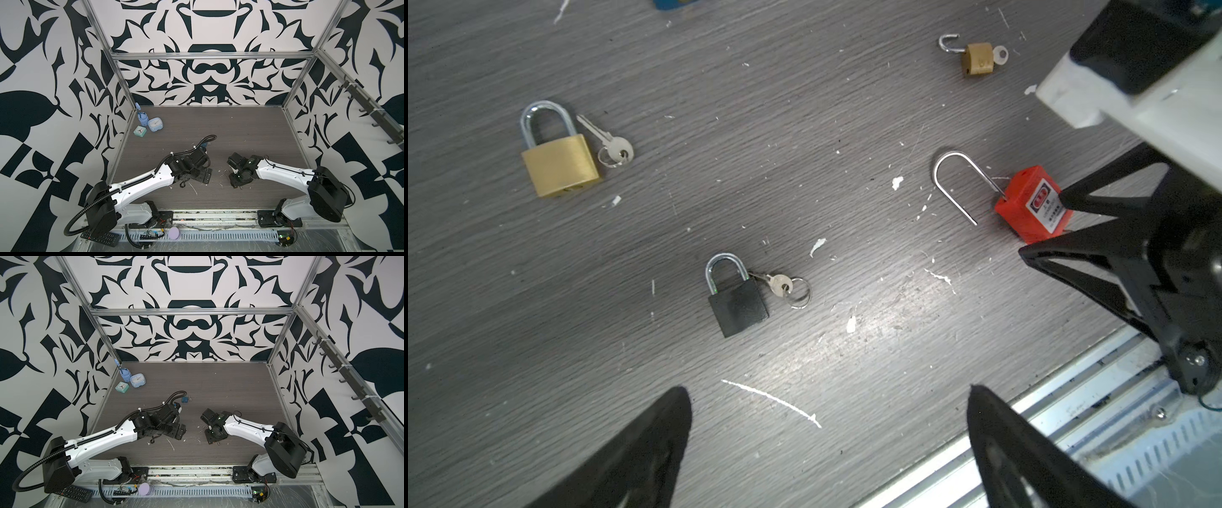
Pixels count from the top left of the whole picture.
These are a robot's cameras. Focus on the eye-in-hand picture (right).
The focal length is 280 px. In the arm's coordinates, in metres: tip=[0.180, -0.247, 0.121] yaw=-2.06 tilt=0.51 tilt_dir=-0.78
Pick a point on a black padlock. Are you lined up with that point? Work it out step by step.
Black padlock: pixel (737, 303)
Going straight down, the gripper lands at: (797, 322)
Offset right in the picture ≈ -0.040 m
Offset up in the picture ≈ 0.016 m
Picture right, in the arm's axes = (cos(yaw), sin(yaw)) = (cos(-2.06), sin(-2.06)) = (-0.470, -0.883)
Picture up, in the arm's axes = (-sin(yaw), cos(yaw)) = (0.883, -0.470)
Move = offset right × picture right + offset up × picture up = -0.040 × (-0.470, -0.883) + 0.016 × (0.883, -0.470) = (0.033, 0.028) m
Goal = tip + move = (0.180, -0.247) + (0.033, 0.028) = (0.213, -0.219) m
Distance to move = √(0.033² + 0.028²) = 0.043 m
Lined up (within 0.02 m)? 0.043 ≥ 0.02, so no
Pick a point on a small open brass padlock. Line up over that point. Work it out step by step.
Small open brass padlock: pixel (978, 60)
Going straight down, the gripper lands at: (797, 322)
Offset right in the picture ≈ 0.134 m
Offset up in the picture ≈ 0.181 m
Picture right, in the arm's axes = (cos(yaw), sin(yaw)) = (cos(-2.06), sin(-2.06)) = (-0.470, -0.883)
Picture up, in the arm's axes = (-sin(yaw), cos(yaw)) = (0.883, -0.470)
Move = offset right × picture right + offset up × picture up = 0.134 × (-0.470, -0.883) + 0.181 × (0.883, -0.470) = (0.097, -0.203) m
Goal = tip + move = (0.180, -0.247) + (0.097, -0.203) = (0.277, -0.450) m
Distance to move = √(0.097² + (-0.203)²) = 0.225 m
Lined up before the move (within 0.02 m)? 0.225 ≥ 0.02, so no
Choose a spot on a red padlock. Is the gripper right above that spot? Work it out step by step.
Red padlock: pixel (1034, 204)
Going straight down, the gripper lands at: (797, 322)
Offset right in the picture ≈ 0.172 m
Offset up in the picture ≈ 0.079 m
Picture right, in the arm's axes = (cos(yaw), sin(yaw)) = (cos(-2.06), sin(-2.06)) = (-0.470, -0.883)
Picture up, in the arm's axes = (-sin(yaw), cos(yaw)) = (0.883, -0.470)
Move = offset right × picture right + offset up × picture up = 0.172 × (-0.470, -0.883) + 0.079 × (0.883, -0.470) = (-0.011, -0.189) m
Goal = tip + move = (0.180, -0.247) + (-0.011, -0.189) = (0.169, -0.436) m
Distance to move = √((-0.011)² + (-0.189)²) = 0.189 m
Lined up (within 0.02 m)? 0.189 ≥ 0.02, so no
